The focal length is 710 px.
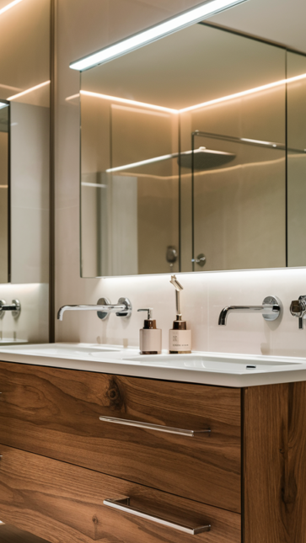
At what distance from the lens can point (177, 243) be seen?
2.20m

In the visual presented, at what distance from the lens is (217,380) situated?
137cm

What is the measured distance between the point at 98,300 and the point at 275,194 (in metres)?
0.95

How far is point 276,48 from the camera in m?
1.89

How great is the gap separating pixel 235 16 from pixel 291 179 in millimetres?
519

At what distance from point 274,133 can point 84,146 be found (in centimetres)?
96

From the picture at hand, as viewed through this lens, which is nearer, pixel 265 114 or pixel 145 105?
pixel 265 114

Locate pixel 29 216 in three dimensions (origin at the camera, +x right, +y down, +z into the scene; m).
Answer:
(-0.50, -0.22, 2.89)

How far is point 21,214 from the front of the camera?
287 centimetres

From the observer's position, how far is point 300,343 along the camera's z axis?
182 centimetres

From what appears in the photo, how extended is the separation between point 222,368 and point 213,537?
1.68 ft

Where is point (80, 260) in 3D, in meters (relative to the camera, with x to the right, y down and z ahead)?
(-0.27, -0.04, 2.67)

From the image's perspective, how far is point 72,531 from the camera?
1.79 m

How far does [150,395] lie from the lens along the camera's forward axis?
1.54 m

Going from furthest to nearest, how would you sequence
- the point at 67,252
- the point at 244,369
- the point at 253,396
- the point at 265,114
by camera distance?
the point at 67,252 → the point at 265,114 → the point at 244,369 → the point at 253,396

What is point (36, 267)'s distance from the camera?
9.49 feet

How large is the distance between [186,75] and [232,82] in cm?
21

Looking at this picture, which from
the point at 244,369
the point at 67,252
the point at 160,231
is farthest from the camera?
the point at 67,252

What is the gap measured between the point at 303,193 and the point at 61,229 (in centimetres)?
131

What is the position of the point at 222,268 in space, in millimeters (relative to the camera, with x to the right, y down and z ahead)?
(199, -7, 2021)

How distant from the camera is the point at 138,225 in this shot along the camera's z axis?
2372 mm

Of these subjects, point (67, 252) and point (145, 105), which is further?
point (67, 252)

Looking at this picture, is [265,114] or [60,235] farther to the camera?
[60,235]
